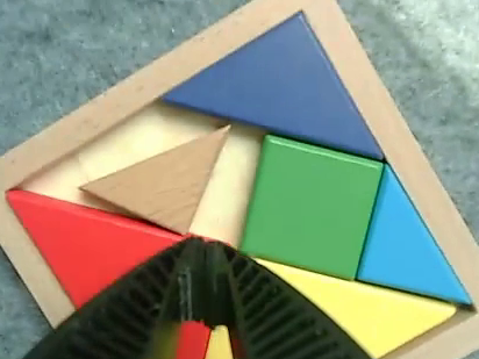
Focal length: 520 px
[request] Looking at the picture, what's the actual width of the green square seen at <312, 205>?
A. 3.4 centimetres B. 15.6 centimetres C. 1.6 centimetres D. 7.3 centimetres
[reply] A. 3.4 centimetres
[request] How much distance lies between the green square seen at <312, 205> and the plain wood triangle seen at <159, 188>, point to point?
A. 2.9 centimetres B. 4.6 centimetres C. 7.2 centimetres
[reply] B. 4.6 centimetres
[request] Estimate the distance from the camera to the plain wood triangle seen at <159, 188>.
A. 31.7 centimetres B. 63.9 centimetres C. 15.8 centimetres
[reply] C. 15.8 centimetres
